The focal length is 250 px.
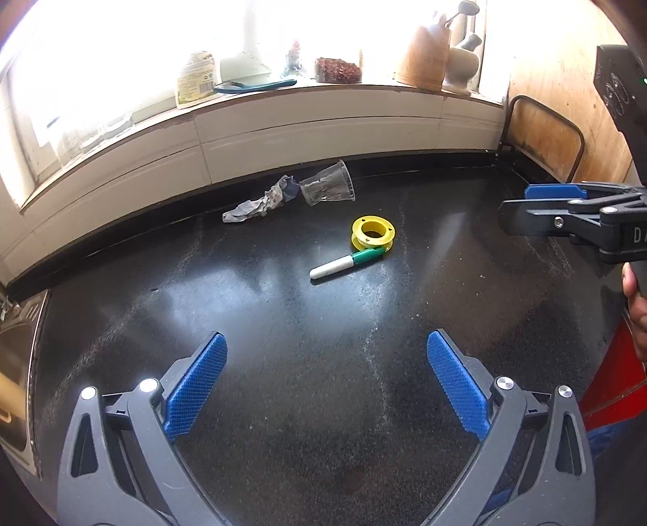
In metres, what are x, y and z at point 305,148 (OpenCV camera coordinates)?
(-0.032, -0.190, 0.383)

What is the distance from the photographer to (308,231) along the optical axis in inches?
13.69

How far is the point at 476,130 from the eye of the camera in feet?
1.47

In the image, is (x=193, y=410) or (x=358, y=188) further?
(x=358, y=188)

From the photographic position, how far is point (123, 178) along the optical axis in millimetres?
289

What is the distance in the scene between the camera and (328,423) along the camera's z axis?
18.8cm

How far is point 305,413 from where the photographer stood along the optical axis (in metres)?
0.19

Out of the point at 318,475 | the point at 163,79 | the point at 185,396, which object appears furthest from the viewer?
the point at 163,79

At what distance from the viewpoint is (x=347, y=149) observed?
0.41m

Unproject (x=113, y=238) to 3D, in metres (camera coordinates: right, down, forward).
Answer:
(-0.396, -0.045, 0.338)

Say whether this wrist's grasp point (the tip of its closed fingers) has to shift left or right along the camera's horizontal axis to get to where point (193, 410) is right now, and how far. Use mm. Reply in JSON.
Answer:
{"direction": "left", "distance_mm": 50}

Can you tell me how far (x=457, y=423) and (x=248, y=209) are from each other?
381 millimetres

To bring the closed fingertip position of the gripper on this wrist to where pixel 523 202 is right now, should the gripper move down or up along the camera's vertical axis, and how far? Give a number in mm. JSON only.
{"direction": "up", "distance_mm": 66}

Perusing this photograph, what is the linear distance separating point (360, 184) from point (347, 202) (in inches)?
2.52

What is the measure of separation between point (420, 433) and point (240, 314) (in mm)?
224

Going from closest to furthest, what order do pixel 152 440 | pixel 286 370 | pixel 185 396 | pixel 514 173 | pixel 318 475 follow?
pixel 152 440 < pixel 185 396 < pixel 318 475 < pixel 286 370 < pixel 514 173

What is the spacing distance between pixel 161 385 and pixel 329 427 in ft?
0.55

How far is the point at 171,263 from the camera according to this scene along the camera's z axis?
12.29 inches

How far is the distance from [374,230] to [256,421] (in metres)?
0.28

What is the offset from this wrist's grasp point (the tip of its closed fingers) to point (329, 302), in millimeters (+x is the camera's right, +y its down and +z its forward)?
(6, 9, 142)

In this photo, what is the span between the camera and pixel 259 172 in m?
0.39

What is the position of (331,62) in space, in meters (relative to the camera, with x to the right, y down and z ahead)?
(0.012, -0.325, 0.308)

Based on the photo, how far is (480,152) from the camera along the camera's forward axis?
481 millimetres

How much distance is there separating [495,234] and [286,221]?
1.135 feet

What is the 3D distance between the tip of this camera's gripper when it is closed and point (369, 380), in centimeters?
12.1

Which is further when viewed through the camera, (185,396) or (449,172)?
(449,172)

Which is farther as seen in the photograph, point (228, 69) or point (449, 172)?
point (449, 172)
